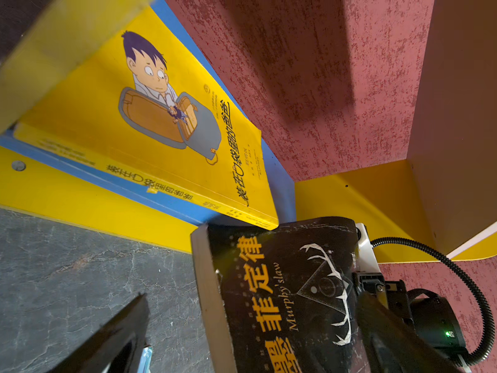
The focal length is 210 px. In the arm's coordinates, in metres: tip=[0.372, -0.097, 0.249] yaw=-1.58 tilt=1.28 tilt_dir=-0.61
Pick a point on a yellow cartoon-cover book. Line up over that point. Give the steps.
Yellow cartoon-cover book: pixel (140, 115)
Spot straight below the gripper: (22, 301)
Gap right in the picture ≈ -0.031 m, ignoring height (the point only appears right of the landing spot because of the viewpoint)
Gap up in the picture ≈ 0.108 m
Picture right, in the arm's axes = (cos(yaw), sin(yaw)) = (cos(-1.58), sin(-1.58)) = (-0.009, -1.000)
Picture up, in the arm's axes = (-sin(yaw), cos(yaw)) = (1.000, -0.009)
Move = gap right * picture right + gap up * picture up = -0.031 * (-0.009, -1.000) + 0.108 * (1.000, -0.009) = (0.108, 0.030) m
Goal = tip + move = (0.372, -0.097) + (0.108, 0.030) = (0.480, -0.067) m
Distance to move = sqrt(0.108^2 + 0.030^2) = 0.112 m
Lined up already (within 0.02 m)? 0.112 >= 0.02, so no
